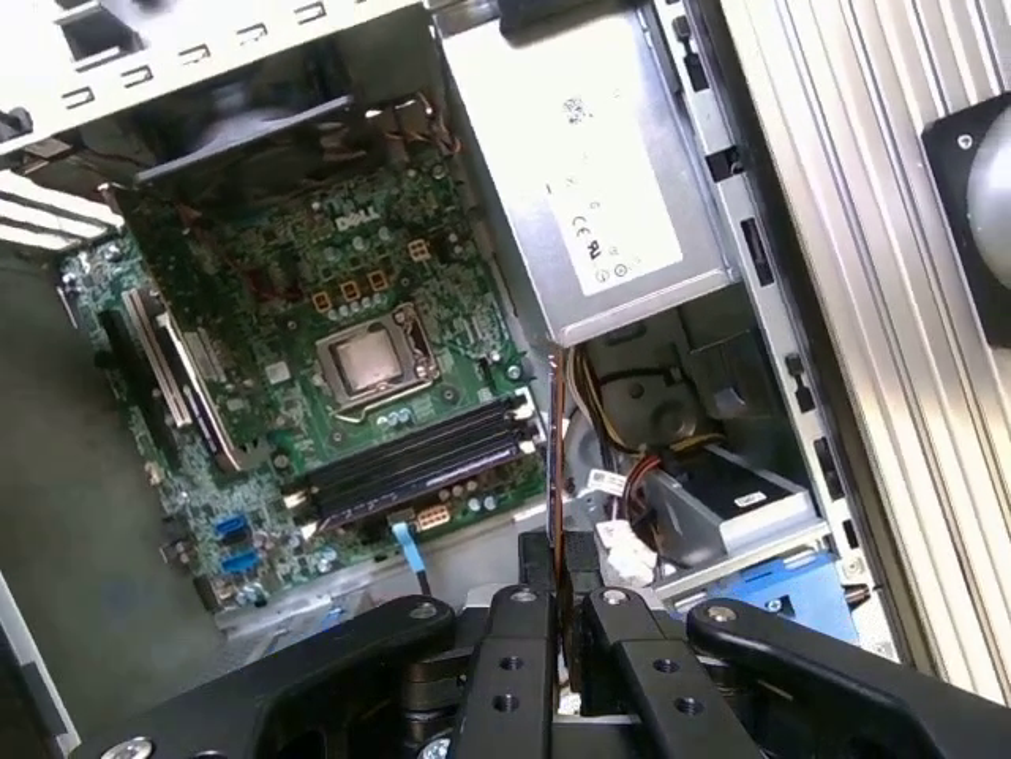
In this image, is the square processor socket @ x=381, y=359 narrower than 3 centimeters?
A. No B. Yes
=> A.
